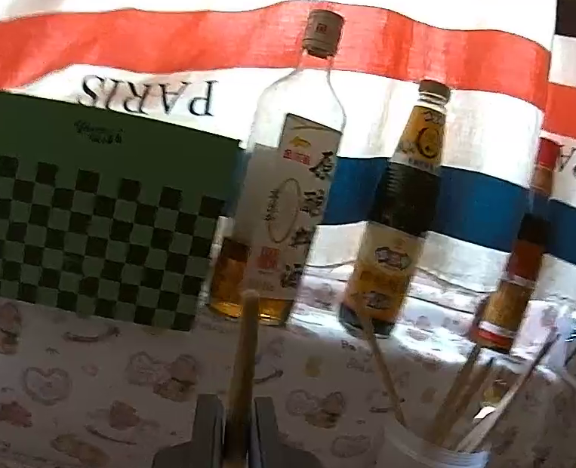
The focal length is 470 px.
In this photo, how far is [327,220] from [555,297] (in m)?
0.305

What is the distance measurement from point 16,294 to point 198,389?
15.0cm

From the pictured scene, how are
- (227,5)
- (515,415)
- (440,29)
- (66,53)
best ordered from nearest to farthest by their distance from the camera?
(66,53), (227,5), (440,29), (515,415)

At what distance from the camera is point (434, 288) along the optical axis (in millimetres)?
554

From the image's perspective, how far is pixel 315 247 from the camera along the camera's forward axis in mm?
431

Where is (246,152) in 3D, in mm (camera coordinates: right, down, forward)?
(-31, -62, 351)

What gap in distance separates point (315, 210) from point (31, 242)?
0.690ft

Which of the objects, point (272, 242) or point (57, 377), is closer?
point (57, 377)

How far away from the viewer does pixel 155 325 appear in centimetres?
29.5

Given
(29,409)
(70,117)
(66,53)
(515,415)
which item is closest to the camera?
(70,117)

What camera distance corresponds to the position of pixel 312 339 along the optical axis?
14.21 inches

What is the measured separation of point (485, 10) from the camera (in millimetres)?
387

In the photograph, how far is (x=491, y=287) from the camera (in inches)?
16.24

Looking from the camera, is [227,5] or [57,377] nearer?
[57,377]

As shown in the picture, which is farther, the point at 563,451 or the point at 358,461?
the point at 563,451

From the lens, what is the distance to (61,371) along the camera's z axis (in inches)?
11.36

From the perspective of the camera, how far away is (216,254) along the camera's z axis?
36.2 centimetres

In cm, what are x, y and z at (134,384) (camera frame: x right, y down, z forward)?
(-10.9, 10.8, 30.8)

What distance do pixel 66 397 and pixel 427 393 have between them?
315 mm

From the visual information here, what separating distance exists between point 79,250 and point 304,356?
7.47 inches

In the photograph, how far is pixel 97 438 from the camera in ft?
1.002

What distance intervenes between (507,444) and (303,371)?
308 mm

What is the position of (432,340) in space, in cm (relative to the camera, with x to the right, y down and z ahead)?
(15.3, 10.7, 45.9)
